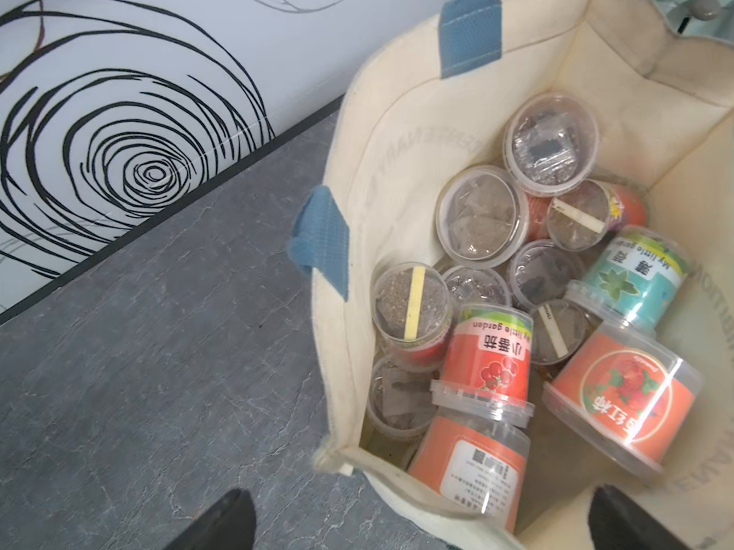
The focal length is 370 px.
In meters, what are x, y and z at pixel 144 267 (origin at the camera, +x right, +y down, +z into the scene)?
(-0.243, -0.006, 0.455)

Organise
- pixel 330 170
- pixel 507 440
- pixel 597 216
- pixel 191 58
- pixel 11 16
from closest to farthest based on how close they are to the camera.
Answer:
1. pixel 330 170
2. pixel 507 440
3. pixel 597 216
4. pixel 11 16
5. pixel 191 58

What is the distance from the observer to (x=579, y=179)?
0.844 ft

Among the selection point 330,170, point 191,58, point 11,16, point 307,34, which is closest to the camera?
point 330,170

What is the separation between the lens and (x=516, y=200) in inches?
10.96

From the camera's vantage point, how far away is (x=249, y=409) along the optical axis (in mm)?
373

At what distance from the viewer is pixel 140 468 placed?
1.213ft

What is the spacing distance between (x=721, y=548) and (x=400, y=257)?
242mm

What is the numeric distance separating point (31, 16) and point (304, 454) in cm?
40.5

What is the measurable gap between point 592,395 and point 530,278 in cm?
13.2

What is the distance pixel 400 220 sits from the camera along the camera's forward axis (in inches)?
11.33

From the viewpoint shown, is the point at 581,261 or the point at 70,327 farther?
the point at 70,327

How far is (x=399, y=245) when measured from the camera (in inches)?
11.71

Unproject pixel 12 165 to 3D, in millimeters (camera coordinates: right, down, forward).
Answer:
(-329, -95, 409)

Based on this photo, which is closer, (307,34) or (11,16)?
(11,16)

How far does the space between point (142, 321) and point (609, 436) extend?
44.4cm

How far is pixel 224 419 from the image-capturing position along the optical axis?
37.4 cm

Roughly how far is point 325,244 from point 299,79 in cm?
40.3

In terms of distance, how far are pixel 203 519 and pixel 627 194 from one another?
325mm

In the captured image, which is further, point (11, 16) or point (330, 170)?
point (11, 16)

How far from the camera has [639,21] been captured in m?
0.190

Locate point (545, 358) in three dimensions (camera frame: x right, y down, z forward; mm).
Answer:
(134, 58, 254)

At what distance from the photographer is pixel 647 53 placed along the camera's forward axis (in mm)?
194
